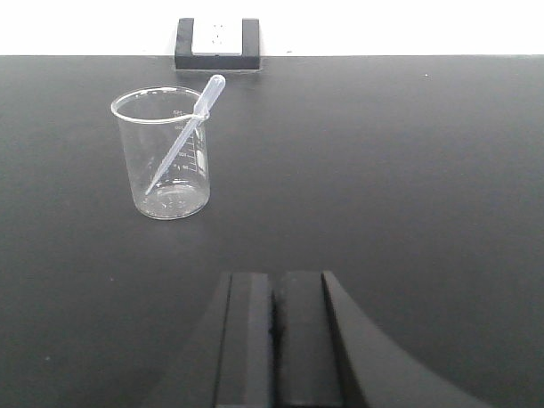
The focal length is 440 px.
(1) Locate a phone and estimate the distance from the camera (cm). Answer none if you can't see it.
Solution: none
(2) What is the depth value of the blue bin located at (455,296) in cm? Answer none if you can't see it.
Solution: none
